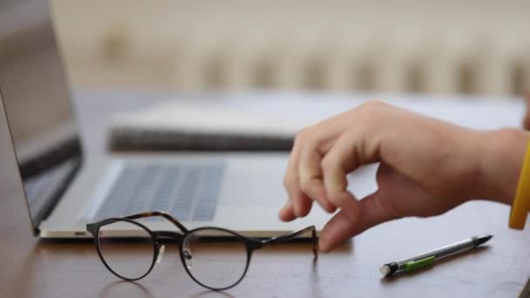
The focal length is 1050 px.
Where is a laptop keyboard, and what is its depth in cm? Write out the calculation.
Location: (166, 191)
Edge pixels: (106, 196), (220, 186)
Span in the image = √((220 − 106)² + (196 − 186)²) = 114 px
True span ≈ 10.3 cm
Depth = focal length × true span ÷ span in the image = 1050 × 10.3 ÷ 114 = 94.9 cm
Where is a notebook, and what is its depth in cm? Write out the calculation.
Location: (205, 128)
Edge pixels: (109, 130), (316, 121)
Span in the image = √((316 − 109)² + (130 − 121)²) = 207 px
True span ≈ 22.5 cm
Depth = focal length × true span ÷ span in the image = 1050 × 22.5 ÷ 207 = 114.1 cm
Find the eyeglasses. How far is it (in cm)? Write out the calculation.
Location: (191, 248)
Edge pixels: (95, 243), (316, 257)
Span in the image = √((316 − 95)² + (257 − 243)²) = 221 px
True span ≈ 17.0 cm
Depth = focal length × true span ÷ span in the image = 1050 × 17.0 ÷ 221 = 80.8 cm
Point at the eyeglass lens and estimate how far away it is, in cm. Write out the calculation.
Location: (214, 258)
Edge pixels: (182, 243), (244, 271)
Span in the image = √((244 − 182)² + (271 − 243)²) = 68 px
True span ≈ 5.2 cm
Depth = focal length × true span ÷ span in the image = 1050 × 5.2 ÷ 68 = 80.3 cm
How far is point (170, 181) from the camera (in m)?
0.99
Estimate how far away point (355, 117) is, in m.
0.74
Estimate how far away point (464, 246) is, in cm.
82.2
